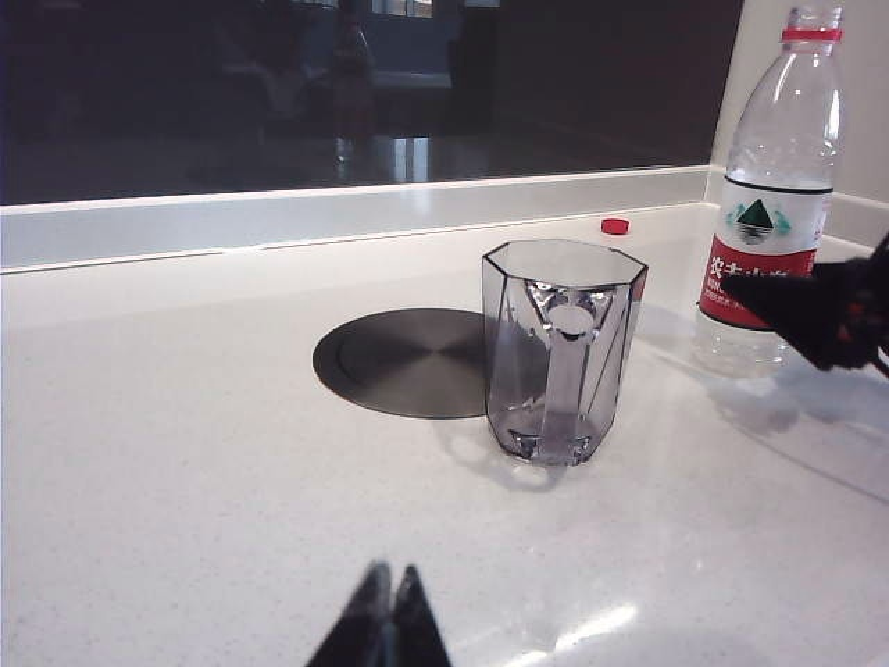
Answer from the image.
For alignment with the bottle at pixel (778, 182), is a rightward move of the end effector required?
Answer: Yes.
L/R offset to the mug at pixel (560, 349) from the tips? Report lengths in metres.
Answer: Right by 0.057 metres.
Along the tool's pointing axis, how far past the tip is the flat dark round disc at pixel (403, 363)? Report lengths in metres.
Answer: 0.304 metres.
How far forward is the bottle at pixel (778, 182), measured from the fingertips along where the gripper points? Report lengths in metres.
Answer: 0.300 metres.
Suppose you drive the end effector forward by 0.1 metres. Would you still come up short of the mug at pixel (560, 349)?
Answer: Yes.
